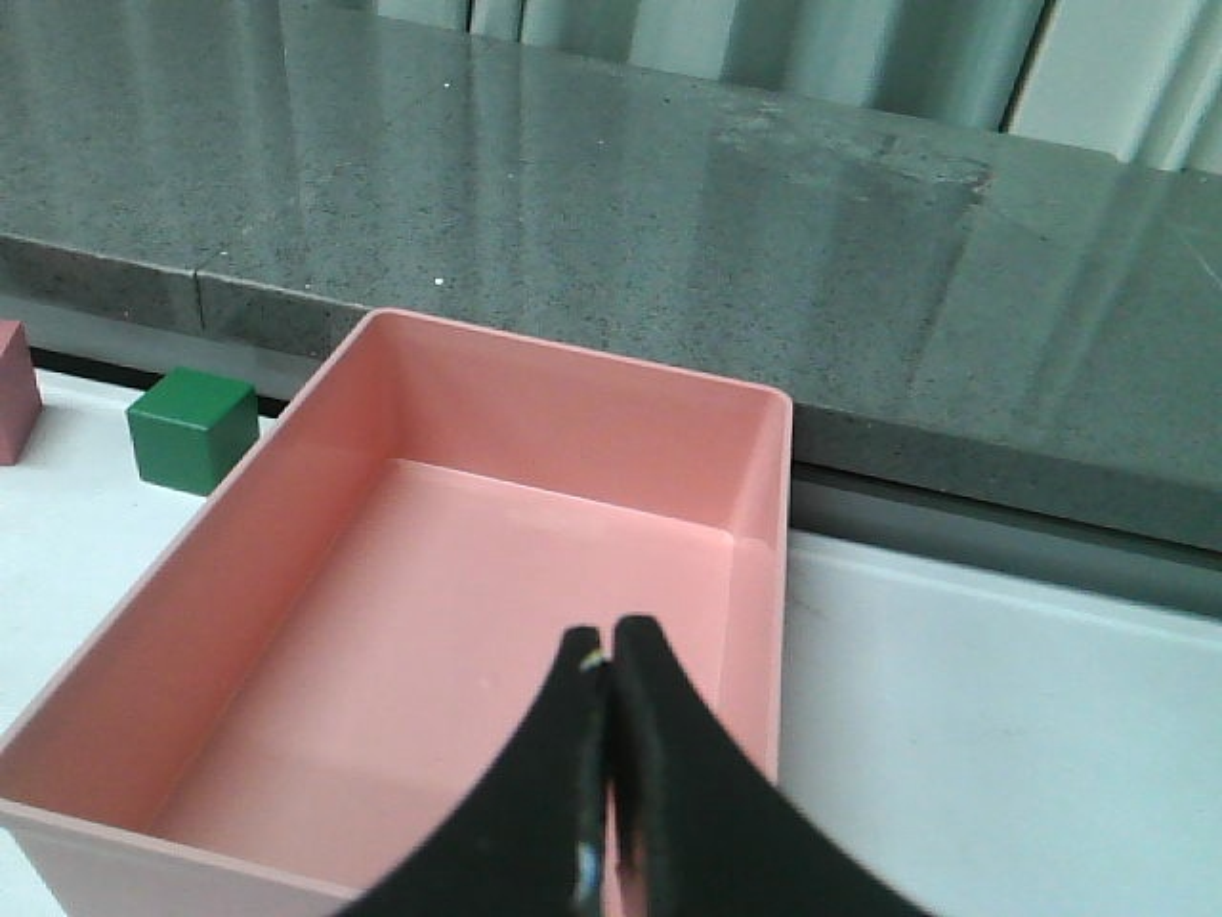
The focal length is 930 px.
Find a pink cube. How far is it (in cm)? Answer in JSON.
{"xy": [20, 390], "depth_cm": 53.2}
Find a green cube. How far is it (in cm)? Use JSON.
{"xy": [193, 425], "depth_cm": 49.9}
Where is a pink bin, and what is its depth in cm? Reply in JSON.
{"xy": [319, 667], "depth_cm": 43.4}
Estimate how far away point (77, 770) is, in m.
0.317
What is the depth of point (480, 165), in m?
0.726
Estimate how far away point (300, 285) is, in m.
0.535
